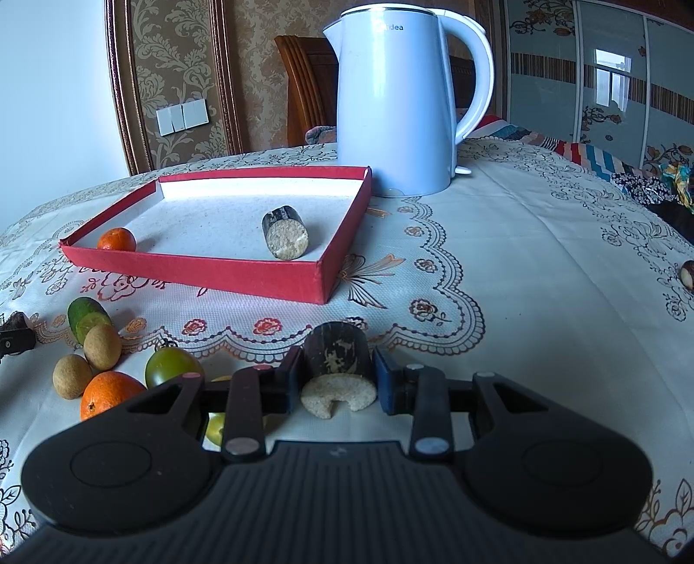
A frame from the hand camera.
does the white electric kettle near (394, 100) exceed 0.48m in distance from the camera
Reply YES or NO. NO
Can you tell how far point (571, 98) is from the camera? It's 2.202m away.
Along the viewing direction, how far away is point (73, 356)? Point (73, 356) sits about 0.149m away.
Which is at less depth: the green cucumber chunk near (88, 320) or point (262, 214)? Looks like the green cucumber chunk near (88, 320).
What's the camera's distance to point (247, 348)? Maybe 0.183m.
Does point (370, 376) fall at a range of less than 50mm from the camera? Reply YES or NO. NO
